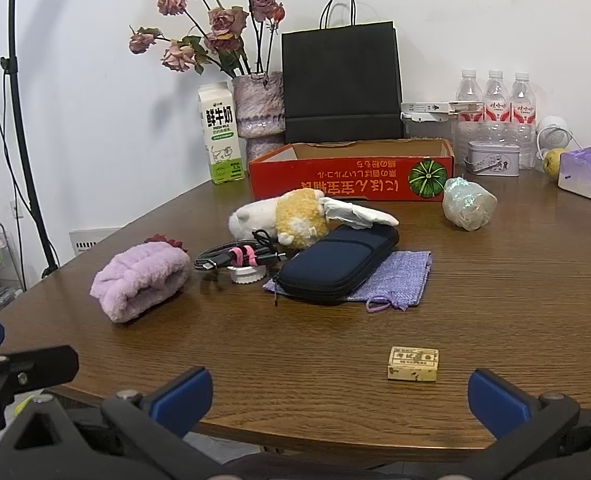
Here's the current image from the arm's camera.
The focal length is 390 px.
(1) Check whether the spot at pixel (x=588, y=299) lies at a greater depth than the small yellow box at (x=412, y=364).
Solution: yes
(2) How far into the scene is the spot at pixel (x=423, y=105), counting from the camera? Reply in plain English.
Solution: Close to 74.0 cm.
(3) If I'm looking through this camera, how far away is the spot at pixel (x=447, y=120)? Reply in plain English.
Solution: About 72.4 cm from the camera.
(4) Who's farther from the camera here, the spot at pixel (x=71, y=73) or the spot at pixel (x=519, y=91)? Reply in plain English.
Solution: I think the spot at pixel (x=71, y=73).
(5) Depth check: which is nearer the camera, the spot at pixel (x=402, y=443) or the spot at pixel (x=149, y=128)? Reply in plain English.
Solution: That would be the spot at pixel (x=402, y=443).
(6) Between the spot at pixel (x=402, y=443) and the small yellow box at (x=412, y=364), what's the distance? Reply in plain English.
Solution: 5.5 cm
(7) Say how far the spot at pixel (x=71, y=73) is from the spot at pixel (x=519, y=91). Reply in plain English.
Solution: roughly 134.3 cm
